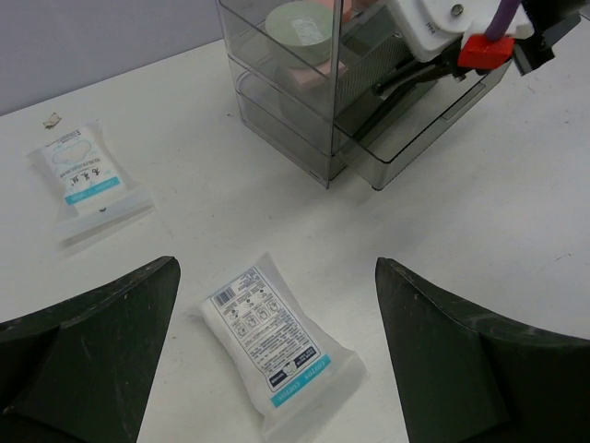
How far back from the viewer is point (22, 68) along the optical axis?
50.3 cm

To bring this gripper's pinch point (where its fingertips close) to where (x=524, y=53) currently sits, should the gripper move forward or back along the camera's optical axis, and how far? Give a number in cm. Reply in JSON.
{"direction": "forward", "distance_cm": 5.6}

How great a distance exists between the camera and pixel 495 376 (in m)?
0.062

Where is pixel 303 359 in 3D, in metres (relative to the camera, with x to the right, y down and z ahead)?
(0.014, 0.118, 0.317)

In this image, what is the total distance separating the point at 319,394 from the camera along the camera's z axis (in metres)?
0.321

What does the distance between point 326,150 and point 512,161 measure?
0.821ft

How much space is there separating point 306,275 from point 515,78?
430 millimetres

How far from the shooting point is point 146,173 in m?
0.476

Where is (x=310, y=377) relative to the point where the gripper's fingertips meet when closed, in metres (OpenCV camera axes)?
(0.025, 0.116, 0.165)

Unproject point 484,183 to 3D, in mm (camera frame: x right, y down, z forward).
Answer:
(241, -51, 442)

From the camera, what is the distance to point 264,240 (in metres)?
0.421

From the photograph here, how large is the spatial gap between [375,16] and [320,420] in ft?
1.378

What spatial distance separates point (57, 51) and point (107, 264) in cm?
32.4

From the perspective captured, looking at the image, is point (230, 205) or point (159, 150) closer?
point (230, 205)

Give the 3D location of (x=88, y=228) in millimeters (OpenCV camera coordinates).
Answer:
(-233, 4, 420)

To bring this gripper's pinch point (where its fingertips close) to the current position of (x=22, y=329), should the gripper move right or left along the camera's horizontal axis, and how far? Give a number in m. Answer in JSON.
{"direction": "left", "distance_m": 0.050}

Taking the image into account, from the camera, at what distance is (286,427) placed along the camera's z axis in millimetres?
311

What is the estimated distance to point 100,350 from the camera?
91mm

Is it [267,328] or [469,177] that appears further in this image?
[469,177]

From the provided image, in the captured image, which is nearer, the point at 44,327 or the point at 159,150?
the point at 44,327

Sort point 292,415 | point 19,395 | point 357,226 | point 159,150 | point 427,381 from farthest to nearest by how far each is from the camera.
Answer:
point 159,150 → point 357,226 → point 292,415 → point 427,381 → point 19,395

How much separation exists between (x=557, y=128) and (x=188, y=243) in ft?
1.640

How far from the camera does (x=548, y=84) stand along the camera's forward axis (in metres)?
0.514

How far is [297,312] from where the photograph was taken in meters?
0.334

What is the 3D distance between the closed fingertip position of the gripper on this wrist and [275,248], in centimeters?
26.7

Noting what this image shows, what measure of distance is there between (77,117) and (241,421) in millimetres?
475

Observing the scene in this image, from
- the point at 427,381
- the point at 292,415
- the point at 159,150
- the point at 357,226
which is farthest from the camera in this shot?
the point at 159,150
